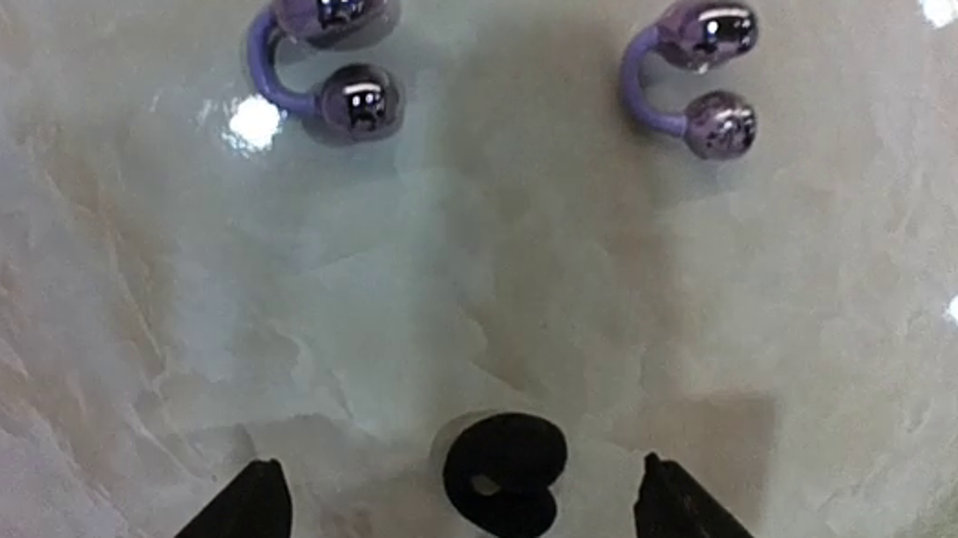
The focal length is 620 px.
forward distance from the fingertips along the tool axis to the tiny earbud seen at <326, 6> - 0.03 m
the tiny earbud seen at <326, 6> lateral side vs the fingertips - left
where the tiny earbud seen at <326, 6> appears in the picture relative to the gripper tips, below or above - above
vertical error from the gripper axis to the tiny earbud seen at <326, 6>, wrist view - 0.07 m up
